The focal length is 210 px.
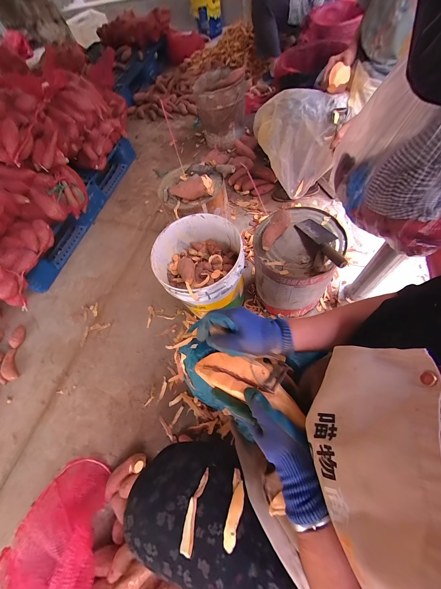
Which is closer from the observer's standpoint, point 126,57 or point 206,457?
point 206,457

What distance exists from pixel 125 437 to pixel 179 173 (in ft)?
3.33

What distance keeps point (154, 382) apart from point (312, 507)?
71.5 centimetres

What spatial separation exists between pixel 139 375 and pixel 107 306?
0.38 meters

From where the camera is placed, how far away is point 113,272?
1.09 metres

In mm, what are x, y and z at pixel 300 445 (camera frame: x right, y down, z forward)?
(99, 187, 266)

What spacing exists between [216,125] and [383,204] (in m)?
1.22

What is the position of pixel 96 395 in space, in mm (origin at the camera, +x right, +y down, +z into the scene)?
(-493, 401, 851)

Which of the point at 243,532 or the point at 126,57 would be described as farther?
the point at 126,57

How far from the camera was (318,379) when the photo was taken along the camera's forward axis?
0.36 m

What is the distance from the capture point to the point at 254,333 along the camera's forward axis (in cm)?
32.3

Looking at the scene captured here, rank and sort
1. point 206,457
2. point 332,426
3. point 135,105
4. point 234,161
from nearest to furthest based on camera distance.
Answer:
point 332,426 → point 206,457 → point 234,161 → point 135,105

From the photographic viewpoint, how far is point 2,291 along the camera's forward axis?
0.90m

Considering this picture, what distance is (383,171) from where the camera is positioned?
0.945 ft

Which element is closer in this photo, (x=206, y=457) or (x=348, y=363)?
(x=348, y=363)

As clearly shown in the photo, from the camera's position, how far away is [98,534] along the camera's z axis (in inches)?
26.53

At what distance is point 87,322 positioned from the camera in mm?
999

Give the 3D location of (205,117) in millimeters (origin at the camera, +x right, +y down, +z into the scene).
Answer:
(-81, -946, 1147)

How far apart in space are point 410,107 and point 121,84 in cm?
204.2

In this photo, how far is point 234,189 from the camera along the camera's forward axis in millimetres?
1142

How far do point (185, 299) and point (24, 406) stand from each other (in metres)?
0.86

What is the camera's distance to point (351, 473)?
0.630 feet

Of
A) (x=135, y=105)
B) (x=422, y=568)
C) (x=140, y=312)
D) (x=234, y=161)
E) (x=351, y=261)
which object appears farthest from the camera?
(x=135, y=105)
